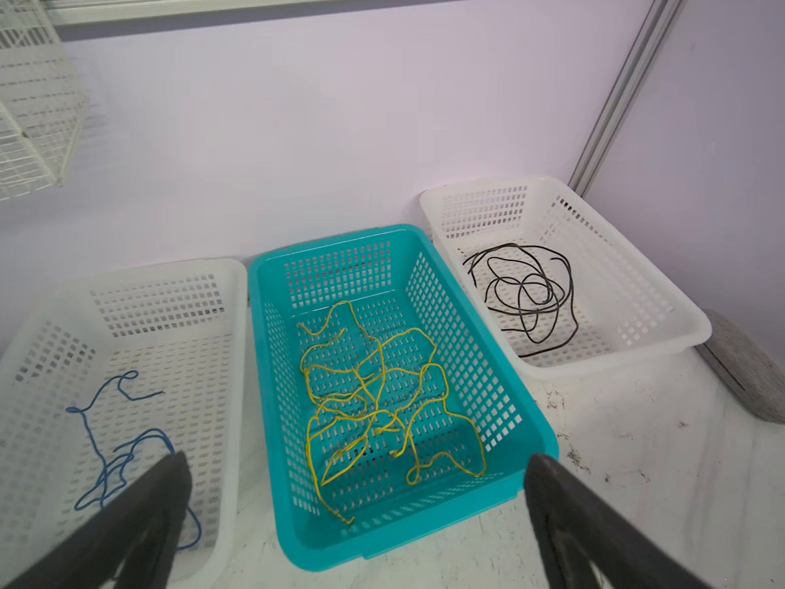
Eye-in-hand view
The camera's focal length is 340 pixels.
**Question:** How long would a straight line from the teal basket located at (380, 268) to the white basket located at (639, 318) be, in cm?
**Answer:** 36.9 cm

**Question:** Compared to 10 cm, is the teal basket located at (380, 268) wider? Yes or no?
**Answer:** yes

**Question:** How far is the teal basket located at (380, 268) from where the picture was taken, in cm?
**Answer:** 54.2 cm

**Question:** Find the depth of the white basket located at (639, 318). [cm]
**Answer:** 47.3 cm

